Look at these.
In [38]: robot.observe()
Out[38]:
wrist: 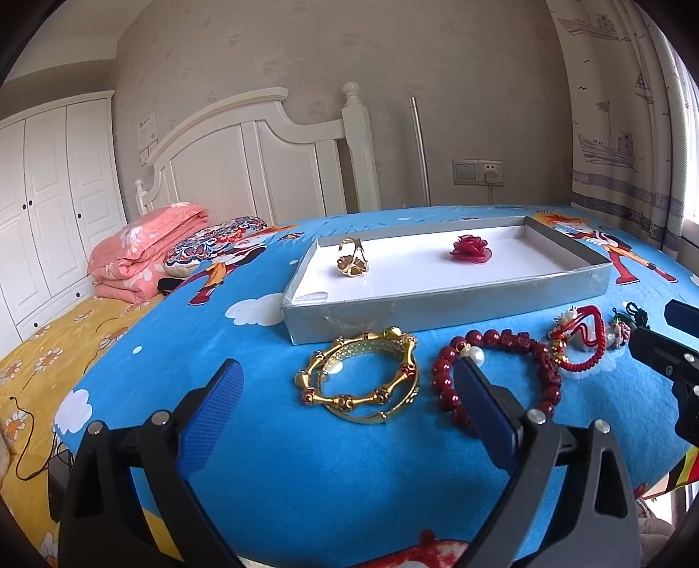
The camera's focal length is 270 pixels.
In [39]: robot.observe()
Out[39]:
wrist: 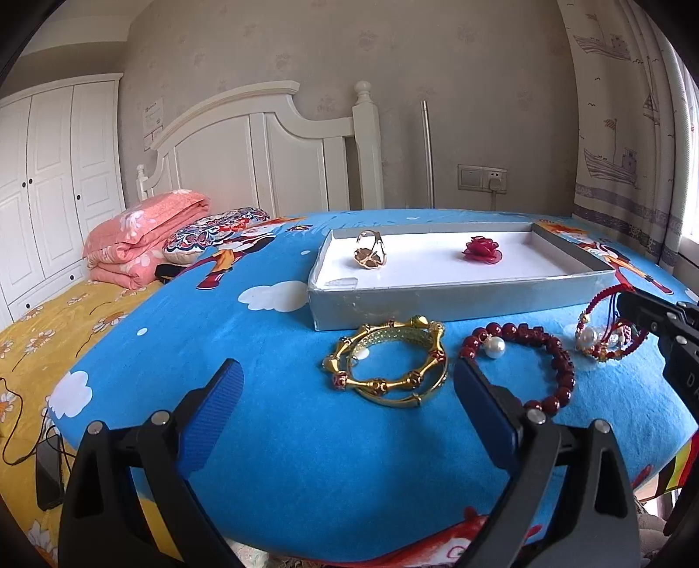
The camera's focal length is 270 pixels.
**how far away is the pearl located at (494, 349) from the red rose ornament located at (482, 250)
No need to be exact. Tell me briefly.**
Roughly 0.16 metres in a straight line.

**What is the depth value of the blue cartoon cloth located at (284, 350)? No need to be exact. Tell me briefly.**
Estimated at 0.18 metres.

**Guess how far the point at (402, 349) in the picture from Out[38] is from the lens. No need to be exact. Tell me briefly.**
0.15 metres or so.

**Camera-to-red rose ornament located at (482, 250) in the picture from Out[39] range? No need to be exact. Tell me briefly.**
I'd say 0.27 metres.

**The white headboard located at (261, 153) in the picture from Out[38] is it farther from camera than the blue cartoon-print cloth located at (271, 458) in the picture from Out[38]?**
Yep

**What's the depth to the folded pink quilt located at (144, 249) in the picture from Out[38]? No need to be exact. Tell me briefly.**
Its depth is about 0.81 metres.

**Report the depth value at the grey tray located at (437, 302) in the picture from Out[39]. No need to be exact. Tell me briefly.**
About 0.18 metres from the camera.

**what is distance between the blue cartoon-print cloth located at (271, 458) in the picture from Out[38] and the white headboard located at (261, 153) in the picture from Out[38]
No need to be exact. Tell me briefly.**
Estimated: 1.08 metres.

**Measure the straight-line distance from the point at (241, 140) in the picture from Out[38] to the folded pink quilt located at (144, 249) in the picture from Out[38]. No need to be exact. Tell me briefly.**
Close to 0.59 metres.

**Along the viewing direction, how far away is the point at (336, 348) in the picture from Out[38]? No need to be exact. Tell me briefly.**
Close to 0.18 metres.

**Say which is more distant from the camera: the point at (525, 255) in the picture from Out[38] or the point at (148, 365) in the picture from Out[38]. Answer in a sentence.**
I think the point at (525, 255) in the picture from Out[38].

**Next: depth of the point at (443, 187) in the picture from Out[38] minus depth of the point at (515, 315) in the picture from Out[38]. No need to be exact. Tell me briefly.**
The gap is 0.65 metres.

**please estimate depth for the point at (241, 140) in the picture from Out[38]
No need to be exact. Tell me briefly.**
0.94 metres or so.

